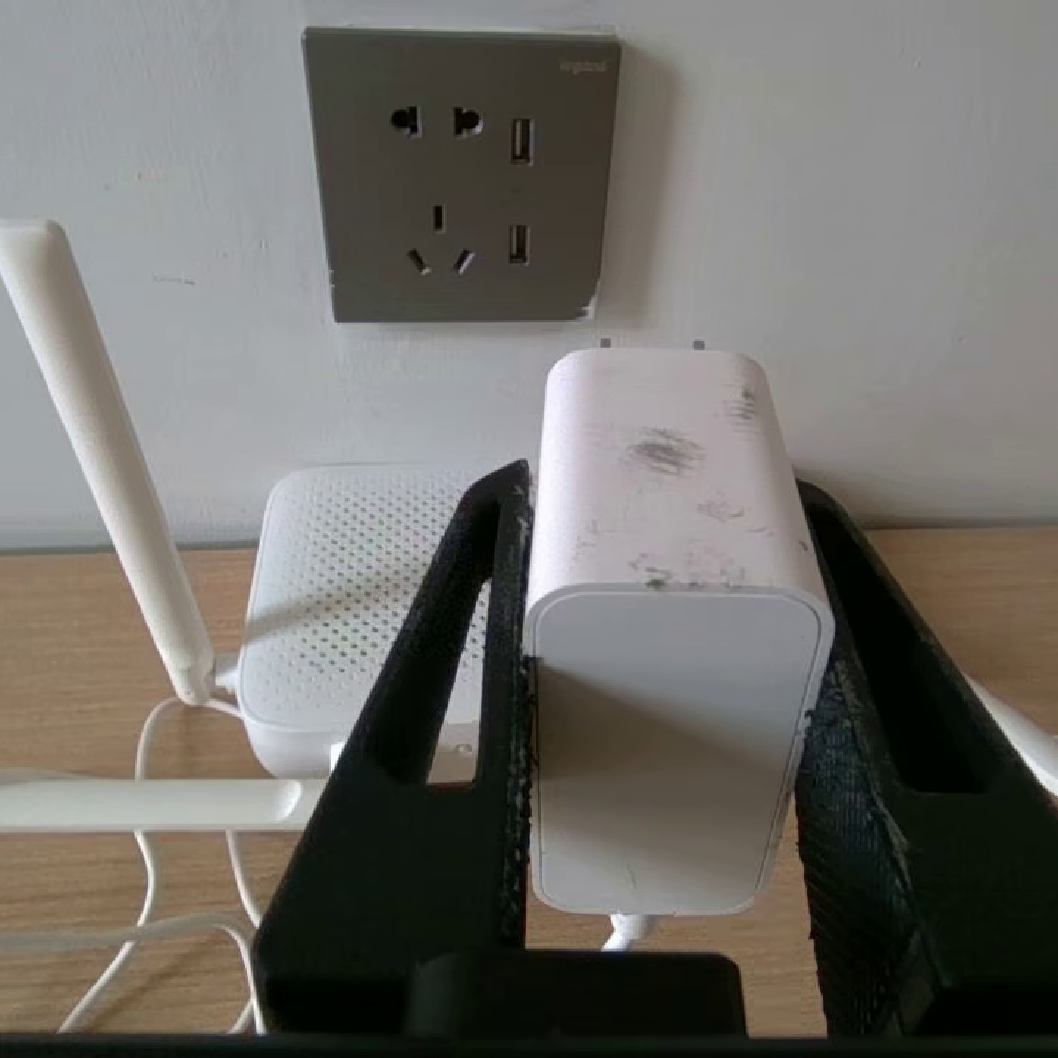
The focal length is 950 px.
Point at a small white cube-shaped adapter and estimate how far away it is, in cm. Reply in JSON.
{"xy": [679, 614], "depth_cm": 9.0}
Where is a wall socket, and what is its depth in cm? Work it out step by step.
Position in the image: (465, 119)
Endpoints: (318, 174), (607, 174)
Size in pixels = 607 - 318 = 289 px
True size ≈ 8.4 cm
Distance from the camera = focal length * true size / size in pixels = 950 * 8.4 / 289 = 27.6 cm
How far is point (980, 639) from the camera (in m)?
0.343
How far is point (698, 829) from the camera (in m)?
0.110
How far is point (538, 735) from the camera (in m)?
0.099
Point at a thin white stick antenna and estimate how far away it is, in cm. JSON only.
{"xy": [33, 254], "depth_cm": 18.3}
